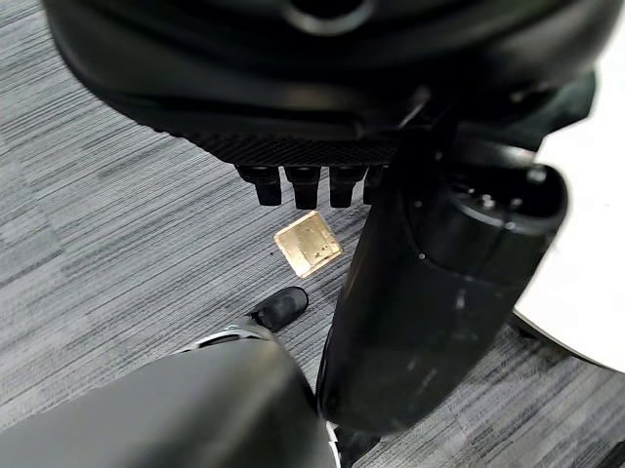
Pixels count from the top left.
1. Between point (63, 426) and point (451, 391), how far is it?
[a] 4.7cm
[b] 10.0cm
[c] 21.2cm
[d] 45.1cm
b
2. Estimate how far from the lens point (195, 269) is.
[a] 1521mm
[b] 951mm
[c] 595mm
c
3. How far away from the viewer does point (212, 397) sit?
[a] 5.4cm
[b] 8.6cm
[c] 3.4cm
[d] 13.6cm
b
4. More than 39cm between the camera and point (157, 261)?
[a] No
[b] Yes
b
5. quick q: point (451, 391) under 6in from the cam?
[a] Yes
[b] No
a
